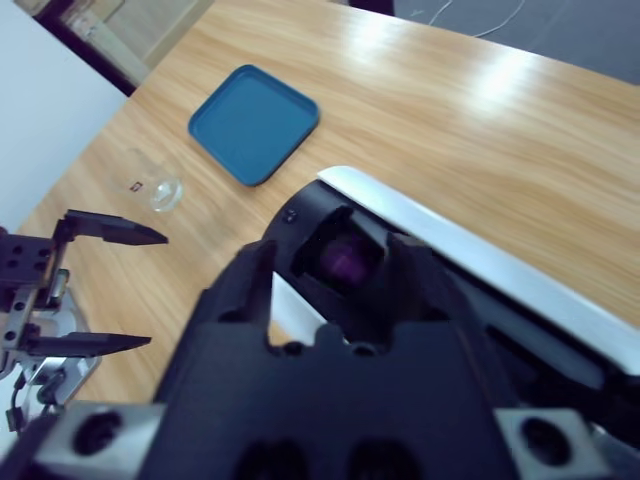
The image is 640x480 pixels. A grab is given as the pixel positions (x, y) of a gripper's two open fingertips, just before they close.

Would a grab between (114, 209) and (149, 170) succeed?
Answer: No

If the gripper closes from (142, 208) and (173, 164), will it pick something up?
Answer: No

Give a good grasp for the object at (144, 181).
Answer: [[128, 203], [159, 156]]

